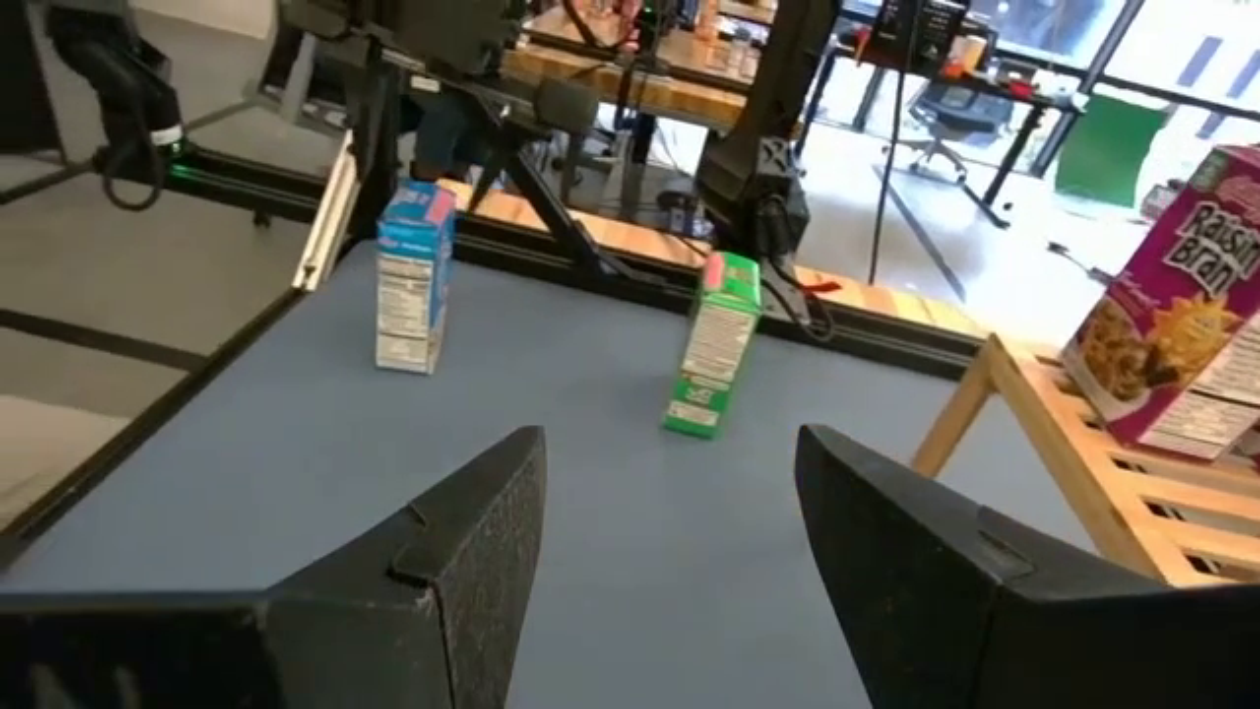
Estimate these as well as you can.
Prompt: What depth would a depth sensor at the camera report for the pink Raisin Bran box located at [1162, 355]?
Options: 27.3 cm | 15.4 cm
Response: 27.3 cm

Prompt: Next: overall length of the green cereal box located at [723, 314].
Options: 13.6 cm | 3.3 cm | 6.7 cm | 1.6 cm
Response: 13.6 cm

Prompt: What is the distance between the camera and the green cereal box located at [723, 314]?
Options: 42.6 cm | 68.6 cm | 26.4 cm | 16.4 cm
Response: 42.6 cm

